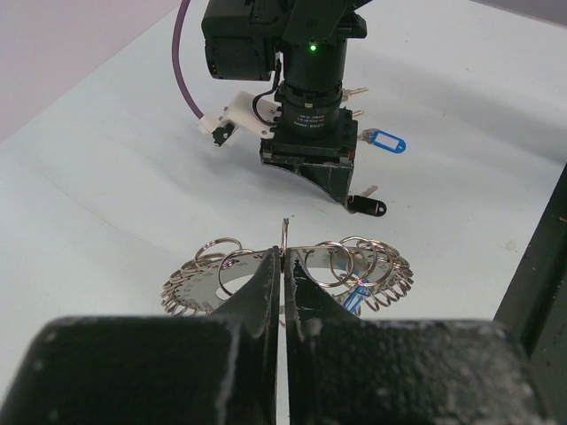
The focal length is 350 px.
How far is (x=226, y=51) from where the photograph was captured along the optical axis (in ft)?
0.957

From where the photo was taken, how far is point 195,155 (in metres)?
0.490

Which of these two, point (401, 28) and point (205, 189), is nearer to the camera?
point (205, 189)

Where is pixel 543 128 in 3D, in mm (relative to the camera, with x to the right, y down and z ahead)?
(353, -119, 470)

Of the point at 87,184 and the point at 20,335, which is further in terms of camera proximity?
the point at 87,184

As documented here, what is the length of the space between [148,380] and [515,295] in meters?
0.439

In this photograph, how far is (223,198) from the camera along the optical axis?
1.487ft

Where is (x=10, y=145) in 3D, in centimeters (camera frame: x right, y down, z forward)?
(-42.1, -10.6, 52.2)

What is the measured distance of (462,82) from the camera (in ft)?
1.699

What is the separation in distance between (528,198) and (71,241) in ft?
1.894

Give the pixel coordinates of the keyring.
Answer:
(202, 284)

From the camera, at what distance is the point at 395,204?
0.432 metres

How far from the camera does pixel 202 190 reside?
18.18 inches

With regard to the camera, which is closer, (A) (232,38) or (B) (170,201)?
(A) (232,38)

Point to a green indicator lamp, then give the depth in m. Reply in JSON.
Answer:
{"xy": [312, 46], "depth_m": 0.271}

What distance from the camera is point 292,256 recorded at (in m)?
0.134

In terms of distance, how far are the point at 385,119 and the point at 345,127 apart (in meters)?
0.161

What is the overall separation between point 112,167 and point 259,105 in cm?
25.9

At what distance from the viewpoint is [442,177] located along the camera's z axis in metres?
0.445
